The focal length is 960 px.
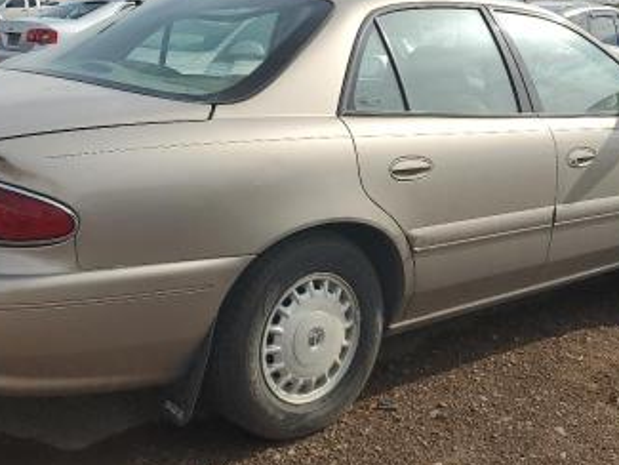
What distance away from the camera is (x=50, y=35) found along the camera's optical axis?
1341 cm

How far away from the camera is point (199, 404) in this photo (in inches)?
130

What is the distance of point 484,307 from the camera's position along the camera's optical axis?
3.90m

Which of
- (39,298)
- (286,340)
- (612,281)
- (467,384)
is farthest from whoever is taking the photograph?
(612,281)

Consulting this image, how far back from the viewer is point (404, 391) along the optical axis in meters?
3.77

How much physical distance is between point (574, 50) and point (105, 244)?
2472 mm

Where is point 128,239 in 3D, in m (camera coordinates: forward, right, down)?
(2.69, -0.50, 0.02)

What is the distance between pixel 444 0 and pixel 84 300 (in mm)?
1960

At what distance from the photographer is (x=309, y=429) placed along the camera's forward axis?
3305 millimetres

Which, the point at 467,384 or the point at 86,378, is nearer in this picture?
the point at 86,378

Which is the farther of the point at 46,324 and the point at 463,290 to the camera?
the point at 463,290

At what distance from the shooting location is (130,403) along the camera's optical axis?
350 centimetres

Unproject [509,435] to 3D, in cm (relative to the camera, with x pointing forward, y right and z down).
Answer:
(344, 72, 73)

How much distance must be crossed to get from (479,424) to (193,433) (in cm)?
104

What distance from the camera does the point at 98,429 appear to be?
333 cm

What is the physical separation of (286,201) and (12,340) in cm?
90

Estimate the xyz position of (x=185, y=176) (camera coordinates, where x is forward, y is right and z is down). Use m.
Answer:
(2.77, -0.35, -0.16)

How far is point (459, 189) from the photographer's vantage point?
350 centimetres

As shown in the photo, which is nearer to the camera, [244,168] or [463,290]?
[244,168]

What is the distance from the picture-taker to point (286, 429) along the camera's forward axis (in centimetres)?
323

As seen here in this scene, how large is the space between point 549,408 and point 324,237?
1.20 meters

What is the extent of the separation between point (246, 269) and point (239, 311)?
0.43 feet

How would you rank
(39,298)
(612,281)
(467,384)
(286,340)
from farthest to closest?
(612,281) > (467,384) > (286,340) > (39,298)
